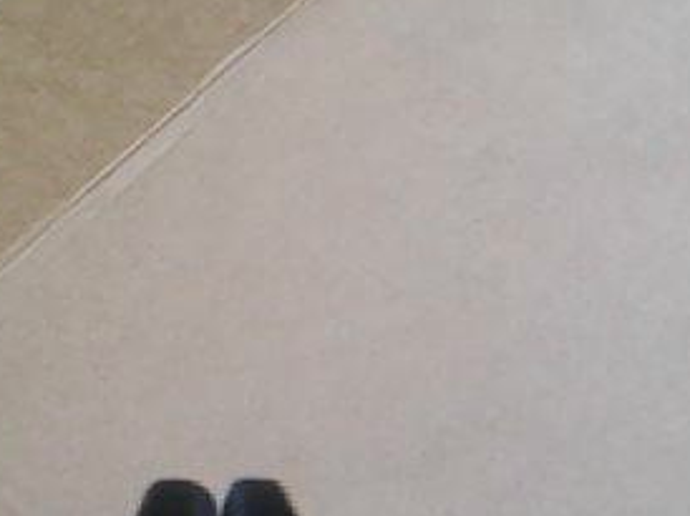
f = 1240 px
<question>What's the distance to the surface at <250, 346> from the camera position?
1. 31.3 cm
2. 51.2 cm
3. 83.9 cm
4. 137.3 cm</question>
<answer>1</answer>
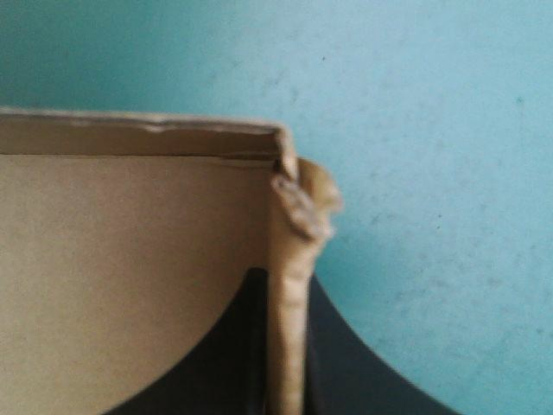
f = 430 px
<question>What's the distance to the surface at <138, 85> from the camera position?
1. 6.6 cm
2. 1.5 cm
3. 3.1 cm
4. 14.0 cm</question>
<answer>4</answer>
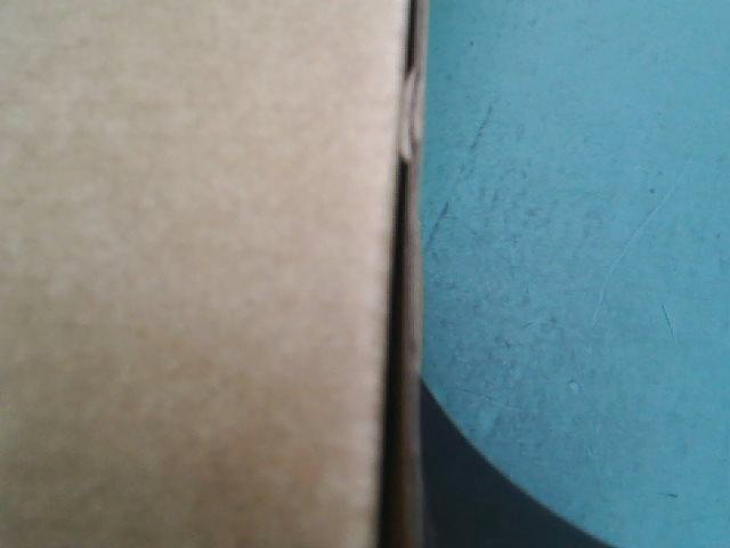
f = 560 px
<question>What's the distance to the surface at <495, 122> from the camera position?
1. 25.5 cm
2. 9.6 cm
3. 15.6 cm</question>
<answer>1</answer>
